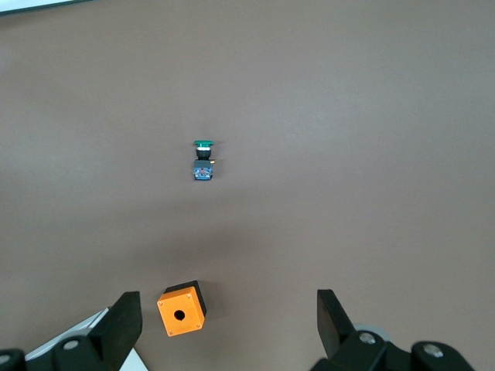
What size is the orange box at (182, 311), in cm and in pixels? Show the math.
True span ~ 9.7 cm
Endpoints: (175, 286), (189, 332)
Span in pixels = sqrt((189 - 175)**2 + (332 - 286)**2) = 48 px
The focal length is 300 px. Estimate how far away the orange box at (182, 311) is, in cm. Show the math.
Distance from the camera = focal length * true span / span in pixels = 300 * 9.7 / 48 = 60.6 cm
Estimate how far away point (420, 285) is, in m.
0.64
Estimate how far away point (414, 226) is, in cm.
62.3
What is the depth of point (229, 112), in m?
0.61
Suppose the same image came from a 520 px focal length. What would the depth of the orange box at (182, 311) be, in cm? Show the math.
Distance from the camera = focal length * true span / span in pixels = 520 * 9.7 / 48 = 105.1 cm
